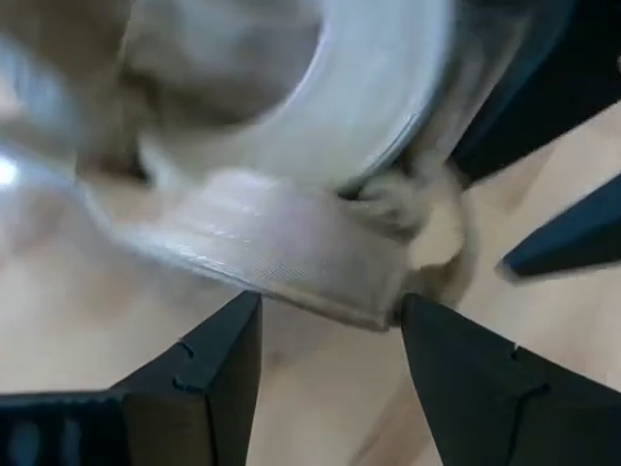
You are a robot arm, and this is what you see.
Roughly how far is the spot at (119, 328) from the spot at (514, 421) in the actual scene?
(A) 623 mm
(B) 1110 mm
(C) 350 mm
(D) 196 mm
(D) 196 mm
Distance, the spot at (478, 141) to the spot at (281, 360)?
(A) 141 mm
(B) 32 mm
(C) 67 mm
(A) 141 mm
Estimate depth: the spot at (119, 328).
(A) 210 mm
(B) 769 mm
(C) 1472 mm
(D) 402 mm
(A) 210 mm
